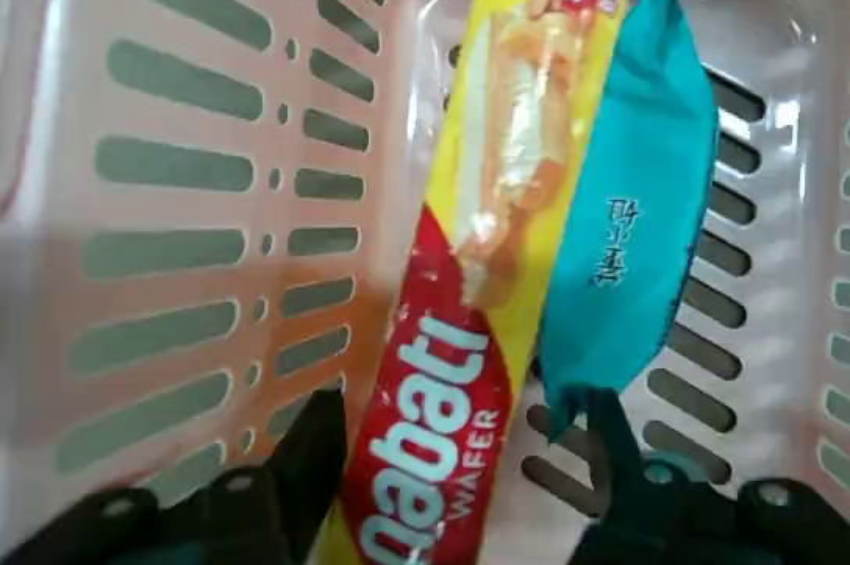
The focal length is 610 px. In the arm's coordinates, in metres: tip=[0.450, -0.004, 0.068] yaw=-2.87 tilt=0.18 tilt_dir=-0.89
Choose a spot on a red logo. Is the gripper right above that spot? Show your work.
Red logo: at (453, 366)
Going straight down, the gripper lands at: (469, 407)
Offset right in the image ~ 0.002 m
Offset up in the image ~ 0.020 m
Image right, in the arm's axes = (cos(yaw), sin(yaw)) = (cos(-2.87), sin(-2.87)) = (-0.963, -0.268)
Image up, in the arm's axes = (-sin(yaw), cos(yaw)) = (0.268, -0.963)
Move = offset right * image right + offset up * image up = 0.002 * (-0.963, -0.268) + 0.020 * (0.268, -0.963) = (0.003, -0.020) m
New position = tip + move = (0.450, -0.004) + (0.003, -0.020) = (0.453, -0.024) m
Length of the move = sqrt(0.003**2 + (-0.020)**2) = 0.02022 m
Lined up (within 0.02 m)? 0.02022 >= 0.02, so no
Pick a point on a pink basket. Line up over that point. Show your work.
Pink basket: at (205, 131)
Going straight down, the gripper lands at: (469, 407)
Offset right in the image ~ -0.048 m
Offset up in the image ~ 0.066 m
Image right, in the arm's axes = (cos(yaw), sin(yaw)) = (cos(-2.87), sin(-2.87)) = (-0.963, -0.268)
Image up, in the arm's axes = (-sin(yaw), cos(yaw)) = (0.268, -0.963)
Move = offset right * image right + offset up * image up = -0.048 * (-0.963, -0.268) + 0.066 * (0.268, -0.963) = (0.064, -0.051) m
New position = tip + move = (0.450, -0.004) + (0.064, -0.051) = (0.514, -0.055) m
Length of the move = sqrt(0.064**2 + (-0.051)**2) = 0.082 m
Lined up to begin with (within 0.02 m)? 0.082 >= 0.02, so no
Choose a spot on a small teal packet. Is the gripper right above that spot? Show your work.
Small teal packet: at (633, 195)
Going straight down, the gripper lands at: (469, 407)
Offset right in the image ~ 0.044 m
Offset up in the image ~ 0.055 m
Image right, in the arm's axes = (cos(yaw), sin(yaw)) = (cos(-2.87), sin(-2.87)) = (-0.963, -0.268)
Image up, in the arm's axes = (-sin(yaw), cos(yaw)) = (0.268, -0.963)
Move = offset right * image right + offset up * image up = 0.044 * (-0.963, -0.268) + 0.055 * (0.268, -0.963) = (-0.028, -0.065) m
New position = tip + move = (0.450, -0.004) + (-0.028, -0.065) = (0.422, -0.069) m
Length of the move = sqrt((-0.028)**2 + (-0.065)**2) = 0.071 m
Lined up (within 0.02 m)? 0.071 >= 0.02, so no
